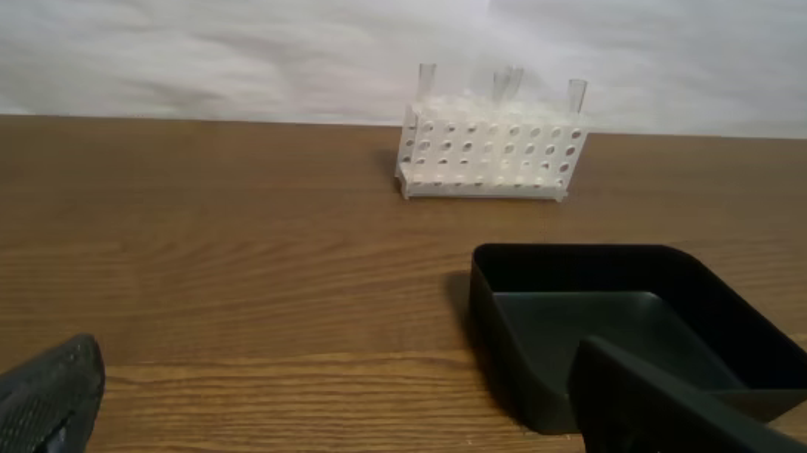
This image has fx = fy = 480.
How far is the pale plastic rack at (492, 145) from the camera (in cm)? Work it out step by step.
Physical size ~ 18.3 cm
Opposite edges: (402, 131), (585, 137)
Size in the image = sqrt((585 - 402)**2 + (137 - 131)**2) = 183 px
Distance from the camera = focal length * physical size / size in the image = 480 * 18.3 / 183 = 48.0 cm
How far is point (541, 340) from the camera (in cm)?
33.7
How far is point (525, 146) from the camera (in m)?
0.477
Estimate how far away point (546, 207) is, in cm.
50.2
